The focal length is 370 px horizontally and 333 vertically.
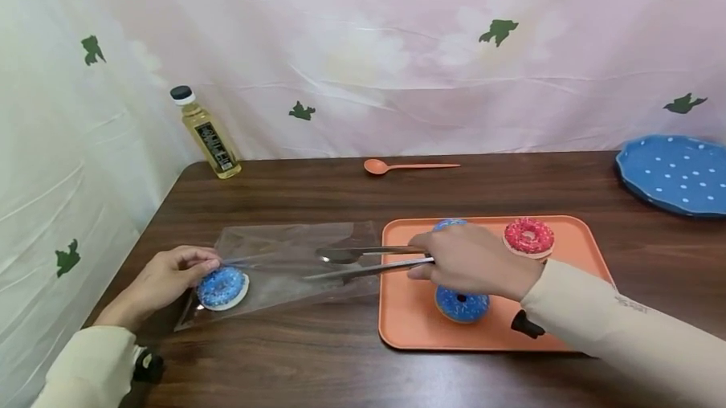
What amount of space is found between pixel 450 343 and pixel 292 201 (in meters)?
0.367

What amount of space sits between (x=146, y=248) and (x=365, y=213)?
0.374m

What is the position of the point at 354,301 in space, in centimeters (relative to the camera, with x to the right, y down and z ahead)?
(-1.1, 14.6, 50.5)

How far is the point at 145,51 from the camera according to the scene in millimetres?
592

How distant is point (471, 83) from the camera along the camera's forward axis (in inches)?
22.88

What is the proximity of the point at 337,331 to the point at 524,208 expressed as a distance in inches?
14.12

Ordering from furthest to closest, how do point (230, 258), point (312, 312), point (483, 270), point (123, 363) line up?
point (230, 258) → point (312, 312) → point (123, 363) → point (483, 270)

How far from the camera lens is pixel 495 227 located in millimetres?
539

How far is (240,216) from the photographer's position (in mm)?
651

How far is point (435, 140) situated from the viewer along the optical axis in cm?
68.5

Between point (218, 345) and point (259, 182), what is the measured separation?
0.332m

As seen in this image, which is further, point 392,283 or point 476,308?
point 392,283

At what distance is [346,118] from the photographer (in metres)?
0.659

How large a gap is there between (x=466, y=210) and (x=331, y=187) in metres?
0.243

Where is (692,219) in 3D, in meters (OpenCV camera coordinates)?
(0.496, 0.027, 0.548)

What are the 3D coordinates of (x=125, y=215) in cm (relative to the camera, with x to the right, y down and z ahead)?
(-39.2, 2.0, 62.2)

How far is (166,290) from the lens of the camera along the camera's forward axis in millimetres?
473

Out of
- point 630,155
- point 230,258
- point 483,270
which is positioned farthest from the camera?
point 630,155

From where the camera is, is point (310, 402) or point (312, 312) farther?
point (312, 312)

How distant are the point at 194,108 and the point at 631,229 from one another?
0.724m

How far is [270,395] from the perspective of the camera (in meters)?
0.451

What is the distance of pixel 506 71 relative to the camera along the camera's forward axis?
1.844 ft

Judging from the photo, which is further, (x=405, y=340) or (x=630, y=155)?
(x=630, y=155)
